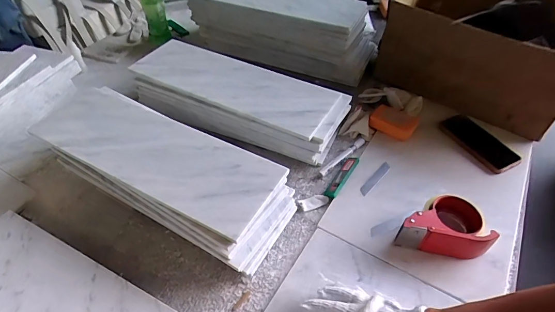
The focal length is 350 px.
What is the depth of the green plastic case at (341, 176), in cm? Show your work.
Edges: (354, 157), (327, 197)
Physical size across the line of sight ≈ 9.5 cm
Size in the image = √((354 − 327)² + (197 − 157)²) = 48 px
Distance = focal length × physical size / size in the image = 350 × 9.5 / 48 = 69.3 cm
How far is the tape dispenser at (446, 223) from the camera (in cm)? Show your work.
Edges: (406, 217), (499, 238)
Physical size across the line of sight ≈ 15.9 cm
Size in the image = √((499 − 406)² + (238 − 217)²) = 95 px
Distance = focal length × physical size / size in the image = 350 × 15.9 / 95 = 58.6 cm
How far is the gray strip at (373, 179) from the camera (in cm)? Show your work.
Edges: (388, 164), (361, 193)
Physical size across the line of sight ≈ 7.8 cm
Size in the image = √((388 − 361)² + (193 − 164)²) = 40 px
Distance = focal length × physical size / size in the image = 350 × 7.8 / 40 = 68.2 cm
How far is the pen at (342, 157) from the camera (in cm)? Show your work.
Edges: (319, 175), (364, 139)
Physical size across the line of sight ≈ 12.0 cm
Size in the image = √((364 − 319)² + (175 − 139)²) = 58 px
Distance = focal length × physical size / size in the image = 350 × 12.0 / 58 = 72.4 cm
